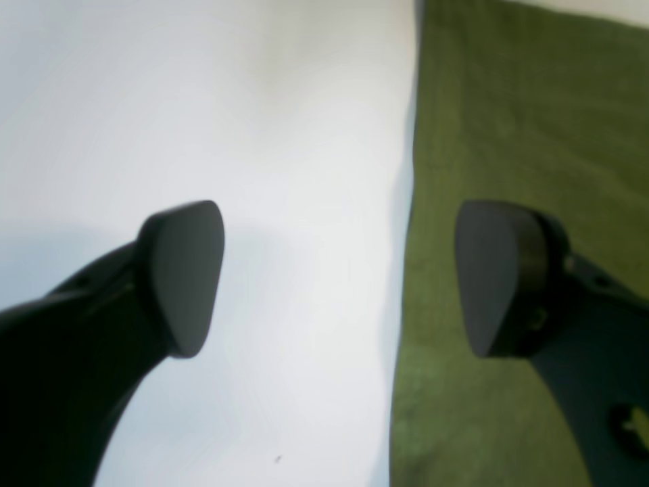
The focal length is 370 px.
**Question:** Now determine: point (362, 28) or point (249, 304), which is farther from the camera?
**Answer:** point (362, 28)

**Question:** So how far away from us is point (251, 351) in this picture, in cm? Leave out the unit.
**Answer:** 18.0

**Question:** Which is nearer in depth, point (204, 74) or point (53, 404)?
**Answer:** point (53, 404)

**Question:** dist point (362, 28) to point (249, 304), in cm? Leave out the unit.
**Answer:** 17.0

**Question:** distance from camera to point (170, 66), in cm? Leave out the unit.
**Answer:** 21.6

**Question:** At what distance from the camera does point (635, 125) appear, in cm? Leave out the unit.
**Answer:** 19.4

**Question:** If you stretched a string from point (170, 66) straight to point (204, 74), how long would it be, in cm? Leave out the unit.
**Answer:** 2.0

